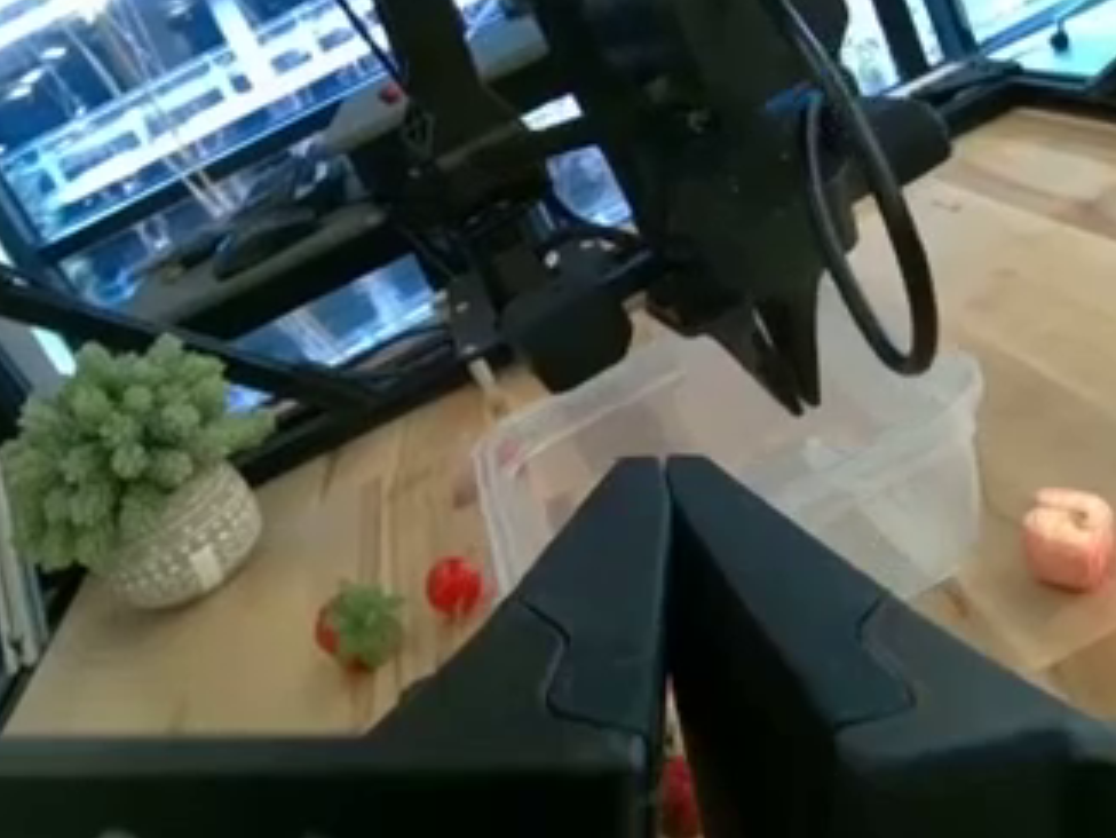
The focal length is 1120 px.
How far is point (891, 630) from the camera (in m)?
0.069
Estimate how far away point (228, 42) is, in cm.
331.2
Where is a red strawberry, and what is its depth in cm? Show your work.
Pixel: (358, 619)
Opposite edges: (358, 585), (358, 671)
Size in pixels = 671 - 585 = 86 px
Actual size ~ 3.7 cm
Depth = focal length * actual size / size in pixels = 1120 * 3.7 / 86 = 48.2 cm
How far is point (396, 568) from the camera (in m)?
0.562
